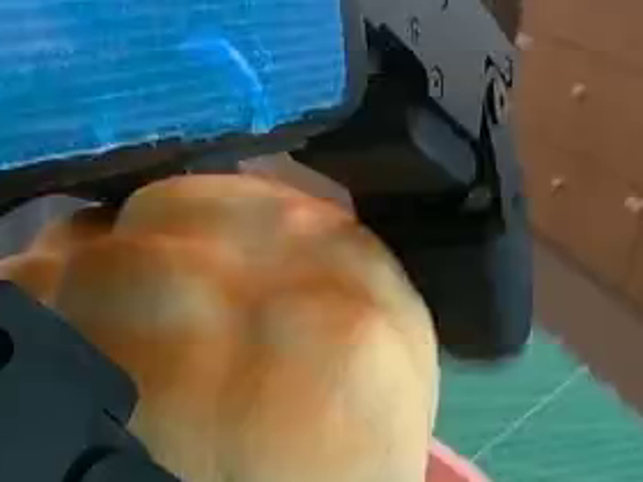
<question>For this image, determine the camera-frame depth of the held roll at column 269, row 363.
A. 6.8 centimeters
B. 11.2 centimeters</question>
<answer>B. 11.2 centimeters</answer>
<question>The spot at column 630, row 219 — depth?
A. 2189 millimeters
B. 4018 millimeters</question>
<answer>A. 2189 millimeters</answer>
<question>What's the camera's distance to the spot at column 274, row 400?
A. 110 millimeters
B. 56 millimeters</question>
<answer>A. 110 millimeters</answer>
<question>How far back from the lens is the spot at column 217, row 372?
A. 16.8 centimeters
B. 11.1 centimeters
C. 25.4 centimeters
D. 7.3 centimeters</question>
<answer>B. 11.1 centimeters</answer>
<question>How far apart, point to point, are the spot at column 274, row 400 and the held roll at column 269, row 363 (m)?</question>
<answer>0.005 meters</answer>
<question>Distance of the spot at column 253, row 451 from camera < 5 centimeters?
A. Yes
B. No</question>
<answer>B. No</answer>
